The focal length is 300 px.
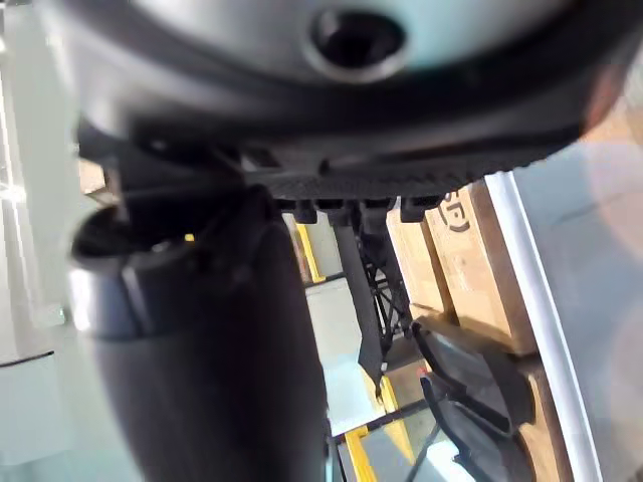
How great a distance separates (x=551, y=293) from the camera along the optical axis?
14.53 inches

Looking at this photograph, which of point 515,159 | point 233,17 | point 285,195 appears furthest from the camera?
point 285,195

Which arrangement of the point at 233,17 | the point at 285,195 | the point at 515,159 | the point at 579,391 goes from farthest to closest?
the point at 579,391 > the point at 285,195 > the point at 515,159 > the point at 233,17

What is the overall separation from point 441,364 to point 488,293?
0.247 meters

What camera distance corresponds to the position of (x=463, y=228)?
449mm

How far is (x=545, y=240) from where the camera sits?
0.362m

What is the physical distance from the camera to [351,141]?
0.053m

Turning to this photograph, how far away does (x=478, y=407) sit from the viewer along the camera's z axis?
515 mm

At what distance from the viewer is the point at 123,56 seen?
1.73 inches

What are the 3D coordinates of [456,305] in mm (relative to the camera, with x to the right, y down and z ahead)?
(225, 104, 528)

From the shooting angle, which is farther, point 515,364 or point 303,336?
point 515,364

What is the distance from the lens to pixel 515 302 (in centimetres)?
41.3

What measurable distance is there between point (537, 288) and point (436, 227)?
184mm

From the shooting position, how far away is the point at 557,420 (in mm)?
418

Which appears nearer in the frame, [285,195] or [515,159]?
[515,159]

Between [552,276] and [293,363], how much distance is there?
0.410m

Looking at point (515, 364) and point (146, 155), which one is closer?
point (146, 155)

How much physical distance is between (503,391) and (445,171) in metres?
0.493

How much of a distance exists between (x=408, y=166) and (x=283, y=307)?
3.9 cm

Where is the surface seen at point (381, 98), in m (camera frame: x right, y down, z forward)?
(0.008, -0.023, 0.048)

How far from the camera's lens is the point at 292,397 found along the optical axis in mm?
67

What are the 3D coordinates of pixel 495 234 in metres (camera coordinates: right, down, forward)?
(0.226, -0.016, 0.406)

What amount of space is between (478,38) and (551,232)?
404 millimetres
